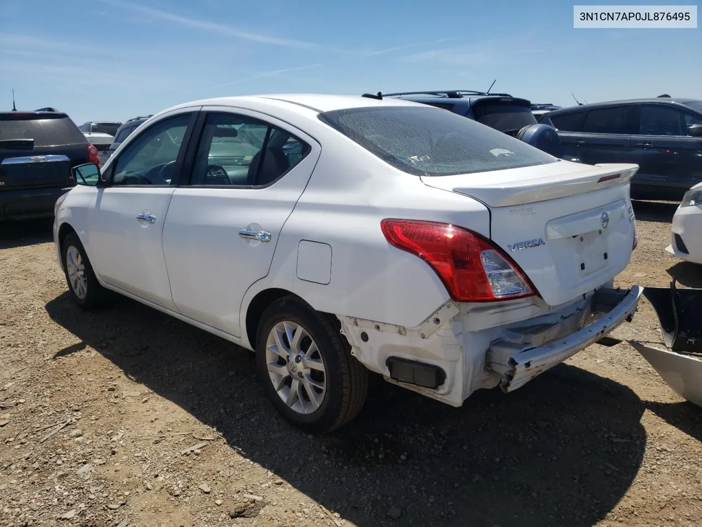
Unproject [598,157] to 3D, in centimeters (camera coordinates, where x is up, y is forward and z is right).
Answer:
(170, 901, 396)

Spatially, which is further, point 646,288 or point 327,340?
point 646,288

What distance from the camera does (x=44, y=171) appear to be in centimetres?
761

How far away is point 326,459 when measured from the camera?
2807mm

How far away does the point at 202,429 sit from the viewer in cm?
312

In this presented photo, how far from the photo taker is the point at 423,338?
2.33 m

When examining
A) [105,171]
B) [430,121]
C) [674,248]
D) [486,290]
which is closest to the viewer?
[486,290]

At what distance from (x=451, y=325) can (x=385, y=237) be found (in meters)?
0.46

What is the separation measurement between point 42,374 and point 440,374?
288 cm

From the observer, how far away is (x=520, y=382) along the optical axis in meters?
2.36

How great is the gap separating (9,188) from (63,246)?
322 centimetres

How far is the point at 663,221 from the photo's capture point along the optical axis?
26.9ft

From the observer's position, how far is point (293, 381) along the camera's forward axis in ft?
9.76

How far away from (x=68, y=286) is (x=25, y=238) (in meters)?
3.33

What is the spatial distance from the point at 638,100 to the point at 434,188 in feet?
25.8

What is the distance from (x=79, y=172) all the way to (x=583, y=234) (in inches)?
147

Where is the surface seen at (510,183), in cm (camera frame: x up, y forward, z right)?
(34, 236, 67)

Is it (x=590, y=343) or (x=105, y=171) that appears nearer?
(x=590, y=343)

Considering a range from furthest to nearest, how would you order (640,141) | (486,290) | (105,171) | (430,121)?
1. (640,141)
2. (105,171)
3. (430,121)
4. (486,290)

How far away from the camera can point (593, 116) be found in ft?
30.2

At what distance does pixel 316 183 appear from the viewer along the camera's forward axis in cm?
278

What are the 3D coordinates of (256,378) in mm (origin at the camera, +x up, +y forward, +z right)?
(-745, 3652, -610)

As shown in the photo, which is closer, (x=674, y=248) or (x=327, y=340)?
(x=327, y=340)
